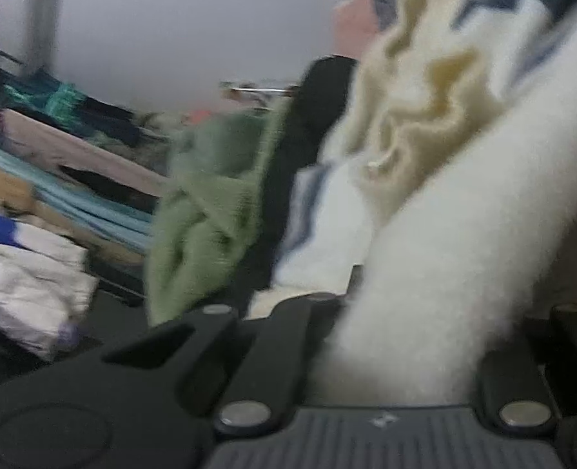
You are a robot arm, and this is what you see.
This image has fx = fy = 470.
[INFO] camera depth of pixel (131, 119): 215.8 cm
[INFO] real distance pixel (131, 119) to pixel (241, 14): 71.6 cm
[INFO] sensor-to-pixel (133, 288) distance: 182.9 cm
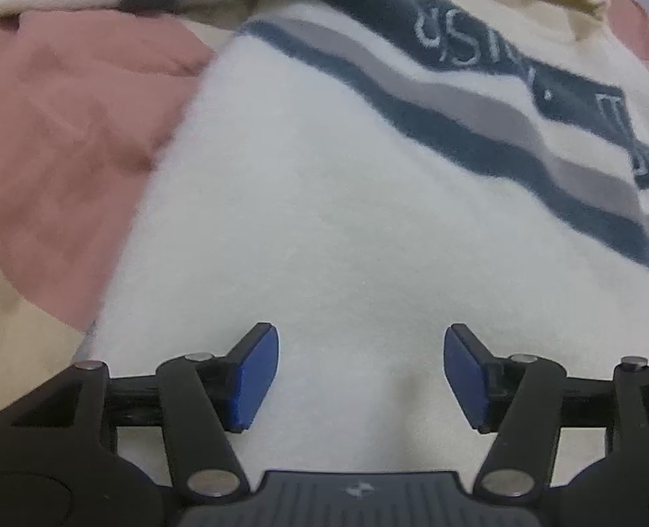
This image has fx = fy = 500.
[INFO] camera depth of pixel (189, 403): 8.7 cm
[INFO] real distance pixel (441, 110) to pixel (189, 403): 24.5 cm
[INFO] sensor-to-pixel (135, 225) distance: 18.0 cm
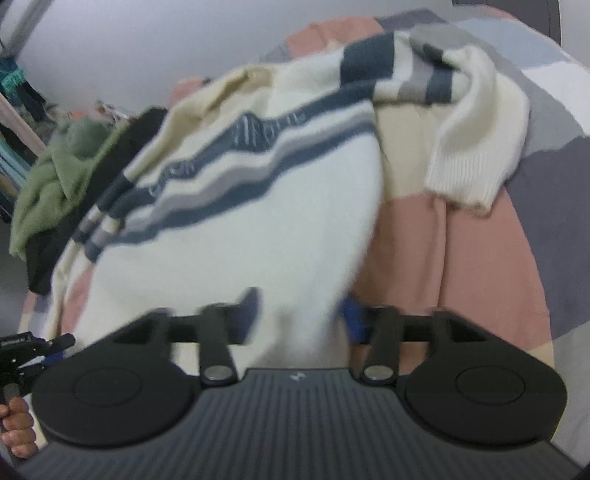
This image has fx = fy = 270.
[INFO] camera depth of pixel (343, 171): 22.3 cm
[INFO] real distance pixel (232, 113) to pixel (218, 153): 14.2 cm
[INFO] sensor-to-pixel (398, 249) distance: 19.8 cm
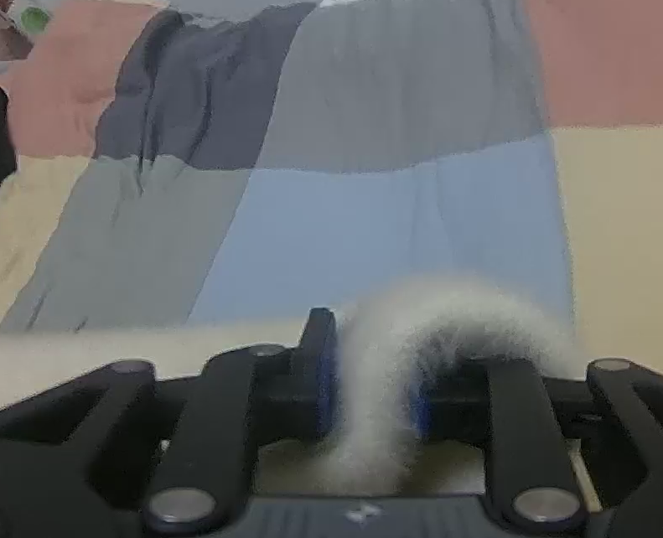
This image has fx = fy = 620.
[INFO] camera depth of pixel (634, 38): 24.1 cm
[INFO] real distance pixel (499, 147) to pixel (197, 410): 20.5 cm
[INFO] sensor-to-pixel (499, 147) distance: 25.3 cm
